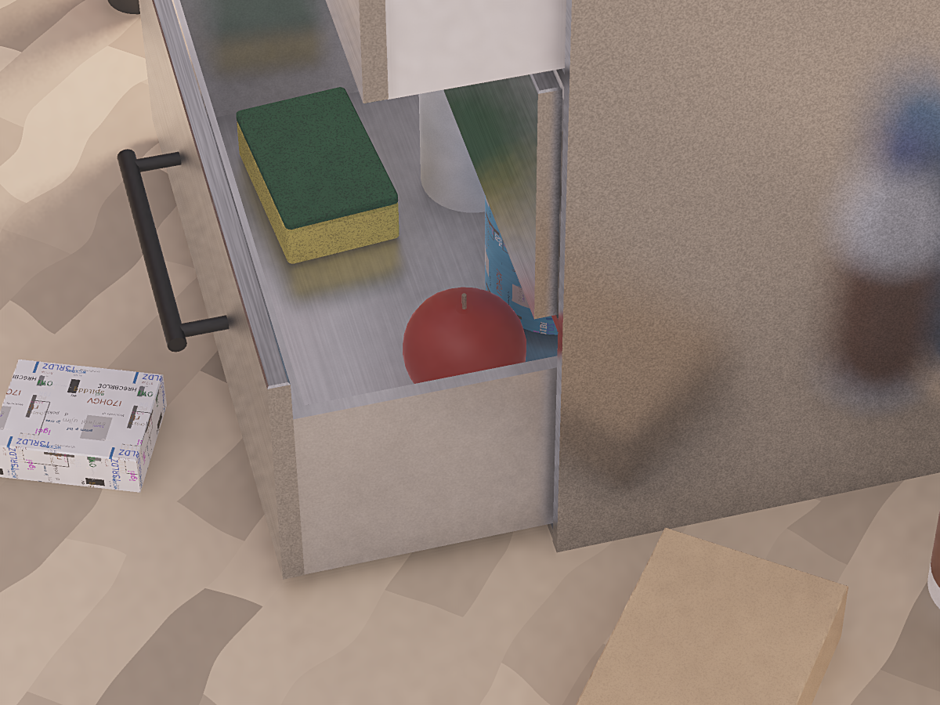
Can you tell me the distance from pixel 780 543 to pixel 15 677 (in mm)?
422

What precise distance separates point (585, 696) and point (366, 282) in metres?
0.355

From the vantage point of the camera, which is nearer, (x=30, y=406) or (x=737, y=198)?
(x=737, y=198)

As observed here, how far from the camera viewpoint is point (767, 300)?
1.448m

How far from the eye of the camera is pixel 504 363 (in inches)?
61.89

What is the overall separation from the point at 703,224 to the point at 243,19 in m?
0.447

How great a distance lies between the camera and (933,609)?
4.988ft

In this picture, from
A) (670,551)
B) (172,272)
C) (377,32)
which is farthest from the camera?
(172,272)

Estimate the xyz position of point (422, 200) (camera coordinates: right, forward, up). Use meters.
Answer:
(-0.029, 1.730, 0.093)

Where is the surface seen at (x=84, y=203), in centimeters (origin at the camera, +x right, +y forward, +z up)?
(-23.9, 174.6, 9.2)

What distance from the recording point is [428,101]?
5.499ft

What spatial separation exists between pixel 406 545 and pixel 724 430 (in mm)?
183

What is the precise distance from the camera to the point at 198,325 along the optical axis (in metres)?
1.547

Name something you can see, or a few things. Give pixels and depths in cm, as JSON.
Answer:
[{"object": "box", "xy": [80, 424], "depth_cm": 158.0}]

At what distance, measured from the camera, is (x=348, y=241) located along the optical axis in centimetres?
169.2

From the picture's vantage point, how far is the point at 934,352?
1.512 metres

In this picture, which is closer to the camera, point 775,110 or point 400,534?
point 775,110

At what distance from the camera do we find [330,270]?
1688 millimetres
